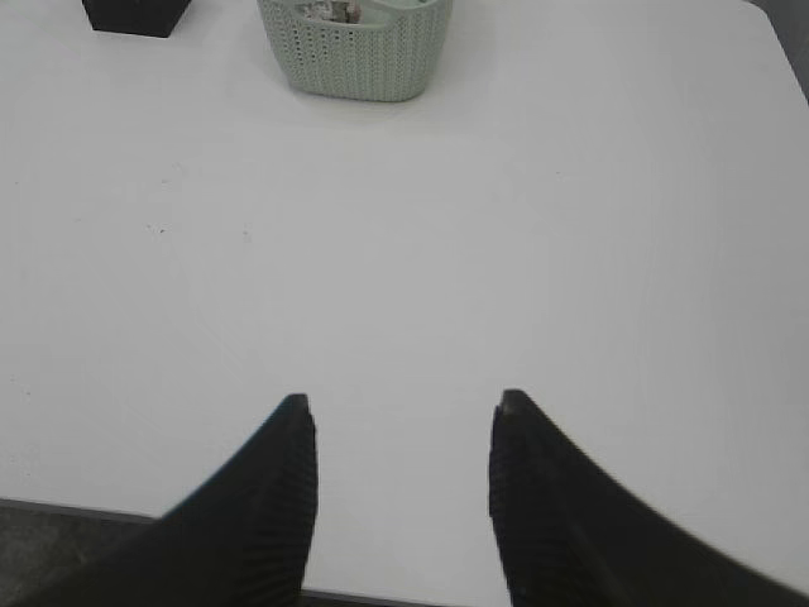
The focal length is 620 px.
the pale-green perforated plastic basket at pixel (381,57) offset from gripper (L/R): 7 mm to the left
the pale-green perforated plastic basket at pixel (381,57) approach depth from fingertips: 406 mm
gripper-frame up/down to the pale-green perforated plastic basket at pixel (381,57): 31 mm up
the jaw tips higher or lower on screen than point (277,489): higher
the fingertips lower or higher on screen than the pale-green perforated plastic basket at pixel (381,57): lower
